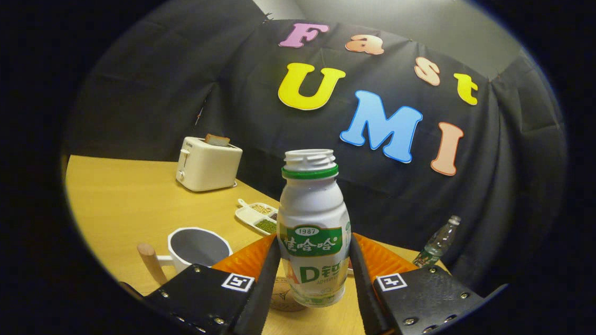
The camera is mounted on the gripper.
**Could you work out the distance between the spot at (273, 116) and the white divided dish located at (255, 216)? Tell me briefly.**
About 63 cm, straight-line.

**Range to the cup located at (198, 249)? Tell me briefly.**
Looks like 17 cm.

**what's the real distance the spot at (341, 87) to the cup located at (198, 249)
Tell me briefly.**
That's roughly 90 cm.

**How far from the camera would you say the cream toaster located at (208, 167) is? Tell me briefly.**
It's roughly 52 cm from the lens.

